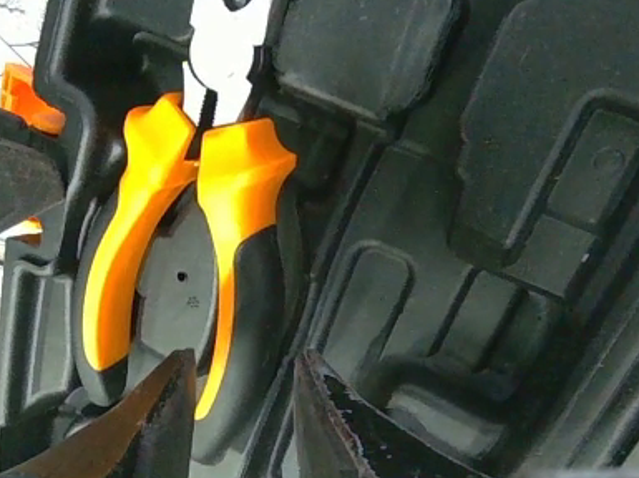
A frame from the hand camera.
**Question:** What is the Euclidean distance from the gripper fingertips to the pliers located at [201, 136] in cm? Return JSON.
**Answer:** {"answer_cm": 5.2}

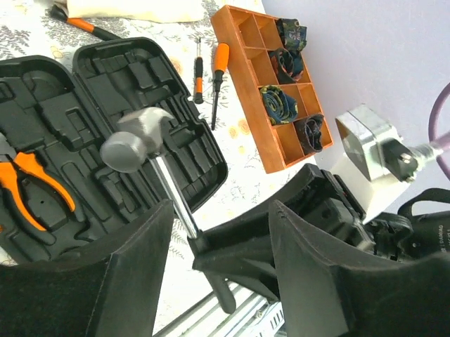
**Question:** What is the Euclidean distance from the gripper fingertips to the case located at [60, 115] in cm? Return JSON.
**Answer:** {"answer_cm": 25.1}

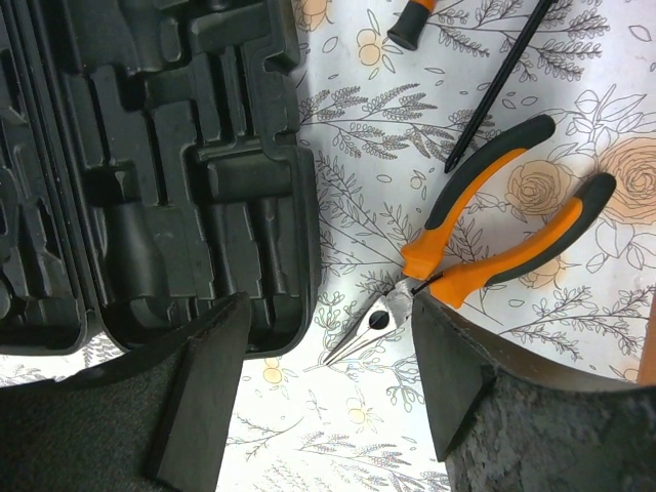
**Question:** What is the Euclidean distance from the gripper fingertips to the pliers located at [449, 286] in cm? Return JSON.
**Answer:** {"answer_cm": 7.1}

